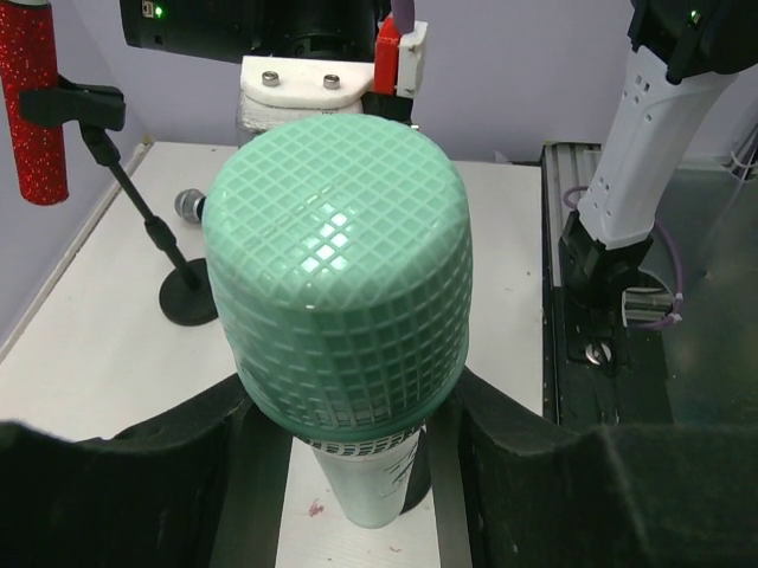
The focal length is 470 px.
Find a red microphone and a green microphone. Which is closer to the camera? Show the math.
Red microphone: at (27, 40), depth ≈ 35.6 cm
Green microphone: at (338, 224), depth ≈ 6.3 cm
Depths: 6.3 < 35.6
Closer to the camera: green microphone
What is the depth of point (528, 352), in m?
0.575
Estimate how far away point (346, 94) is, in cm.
14.7
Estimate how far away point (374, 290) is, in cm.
6.0
